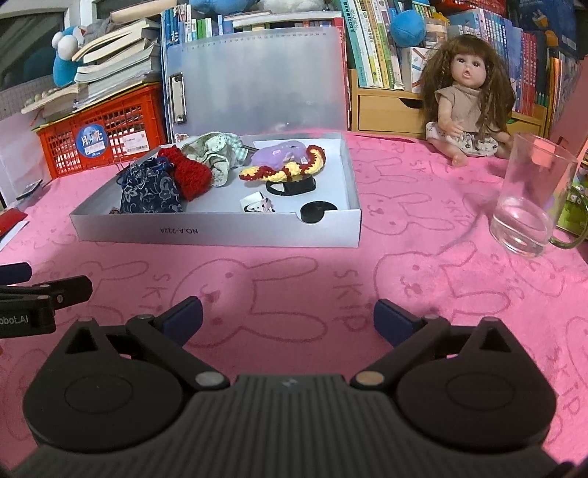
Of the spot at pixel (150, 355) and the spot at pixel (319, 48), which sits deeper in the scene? spot at pixel (319, 48)
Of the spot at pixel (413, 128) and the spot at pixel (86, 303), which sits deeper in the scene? spot at pixel (413, 128)
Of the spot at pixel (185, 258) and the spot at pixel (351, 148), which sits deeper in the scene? spot at pixel (351, 148)
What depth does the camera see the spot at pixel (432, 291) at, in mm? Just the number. 171
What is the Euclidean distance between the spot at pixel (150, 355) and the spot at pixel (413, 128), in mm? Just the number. 550
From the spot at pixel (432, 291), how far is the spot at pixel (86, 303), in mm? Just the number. 268
